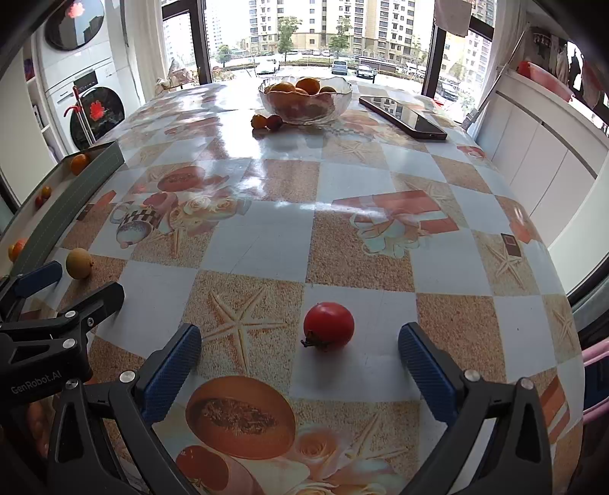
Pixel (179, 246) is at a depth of 0.146m.
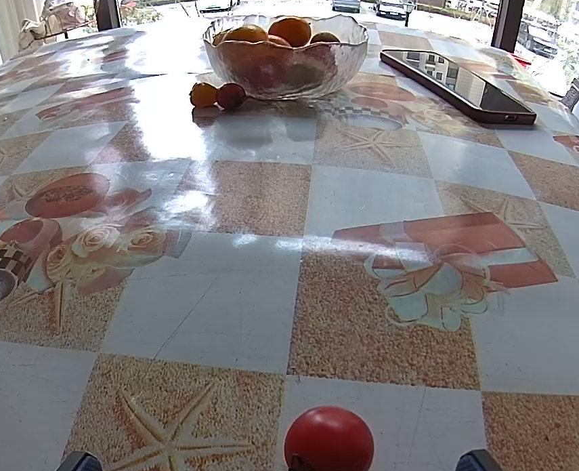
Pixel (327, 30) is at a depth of 0.333m.
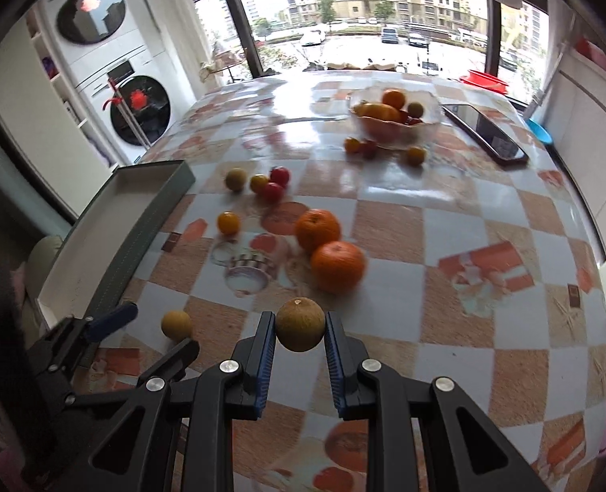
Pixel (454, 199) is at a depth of 0.214m.
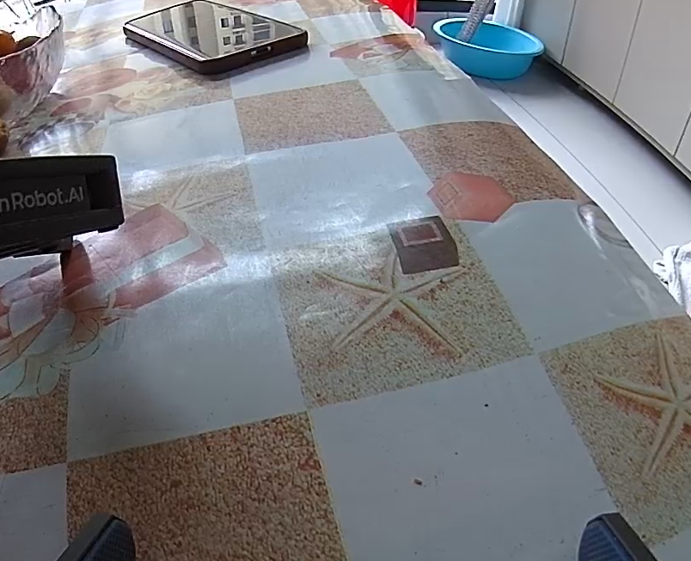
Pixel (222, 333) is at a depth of 0.148m.
